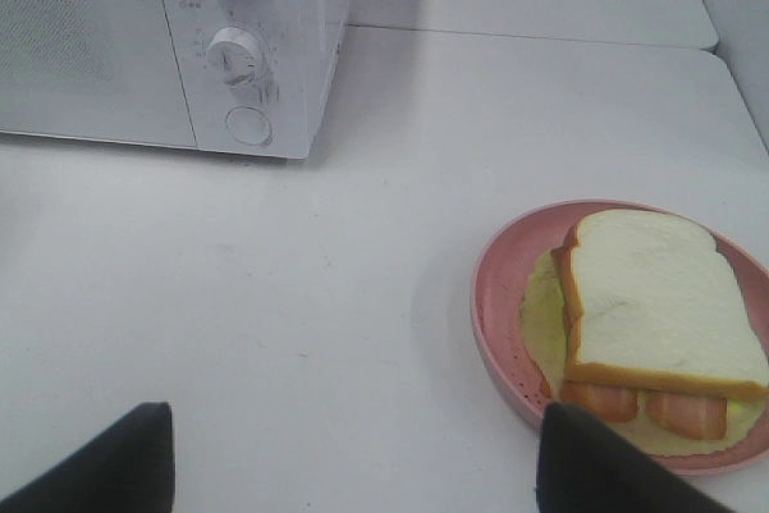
lateral gap from the fingertips to the numbered dial: 7.6 centimeters left
tool tip to the pink plate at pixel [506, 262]: 35.0 centimeters
gripper line-up move for the microwave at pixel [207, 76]: 10.3 centimeters left and 4.6 centimeters up
axial distance tip to the round button at pixel [247, 124]: 41.3 centimeters
lateral correction for the round button at pixel [247, 124]: Left
Image vertical correction to aim the fingers at the numbered dial: Up
vertical aim offset for the round button at pixel [247, 124], gripper frame: 0.9 centimeters up
fingertip-to-sandwich distance: 30.0 centimeters
